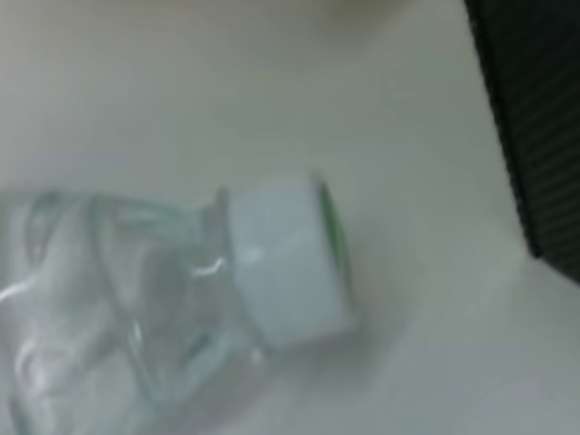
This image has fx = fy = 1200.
Please report the distance between the lens and point <579, 310>. Reply in plain English. From the lens, point <579, 310> is about 24.1 centimeters away.
Find the distance between the white cap and the camera. Reply in plain English. Seen from the camera, the white cap lies at a depth of 22.7 centimeters.
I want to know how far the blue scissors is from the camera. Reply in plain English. This photo doesn't show any blue scissors.
